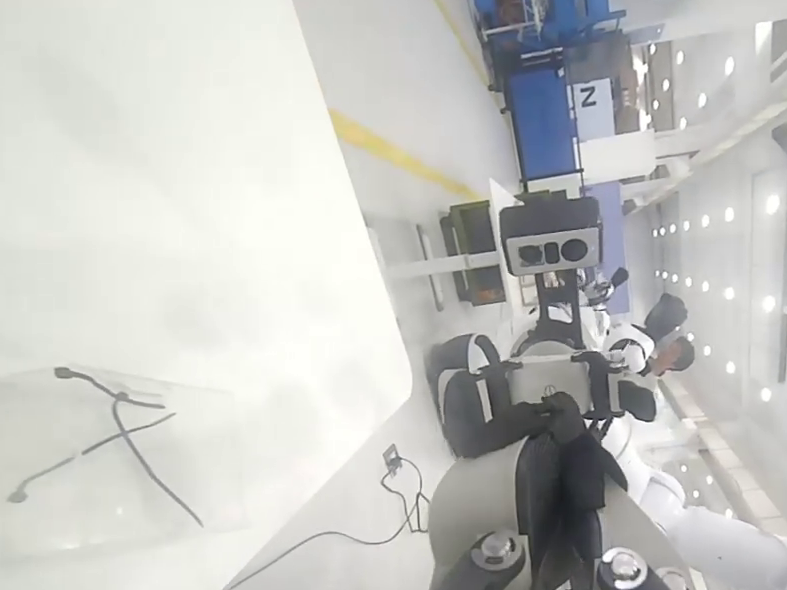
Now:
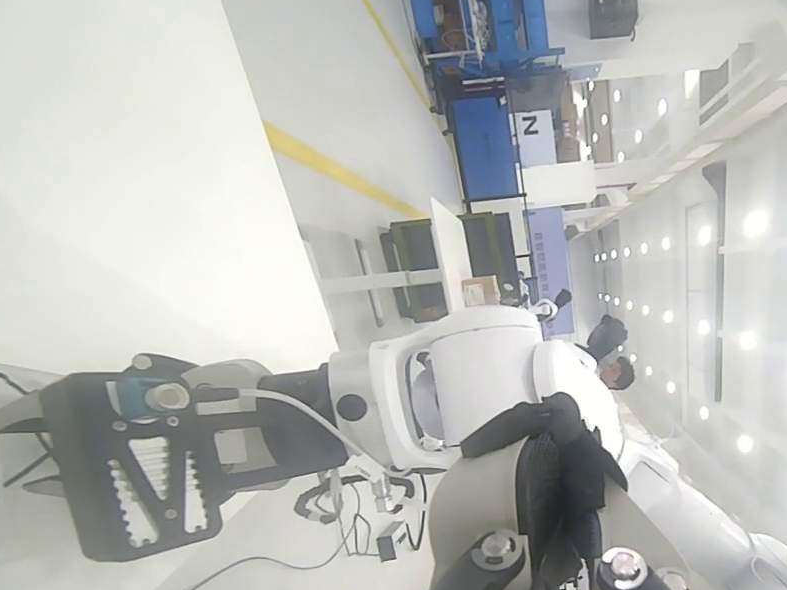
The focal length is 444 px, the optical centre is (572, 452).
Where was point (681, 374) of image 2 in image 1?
[742, 354]
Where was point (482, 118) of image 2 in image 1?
[540, 92]
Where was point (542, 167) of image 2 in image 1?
[600, 140]
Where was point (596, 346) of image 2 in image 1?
[654, 326]
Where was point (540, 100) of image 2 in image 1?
[599, 68]
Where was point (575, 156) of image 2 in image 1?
[634, 126]
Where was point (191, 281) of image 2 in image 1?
[264, 275]
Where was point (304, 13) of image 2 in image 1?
out of view
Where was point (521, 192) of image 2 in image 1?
[578, 167]
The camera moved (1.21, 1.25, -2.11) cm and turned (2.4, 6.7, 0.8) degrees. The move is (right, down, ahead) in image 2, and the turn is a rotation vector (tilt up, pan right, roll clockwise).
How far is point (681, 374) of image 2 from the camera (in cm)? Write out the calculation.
Match in image 1: (742, 354)
Lens distortion: small
With the camera's turn undone = (742, 354) rotated by (-2.4, -6.7, -0.8) degrees = (682, 375)
Parallax in x = 682 - 681 = 1 px, too small to triangulate
Depth ~ 701.0 cm
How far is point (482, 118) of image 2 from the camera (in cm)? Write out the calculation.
Match in image 1: (540, 92)
Lens distortion: small
With the camera's turn undone = (540, 92) rotated by (-2.4, -6.7, -0.8) degrees = (484, 117)
Parallax in x = 484 - 482 = 2 px, too small to triangulate
Depth ~ 531.4 cm
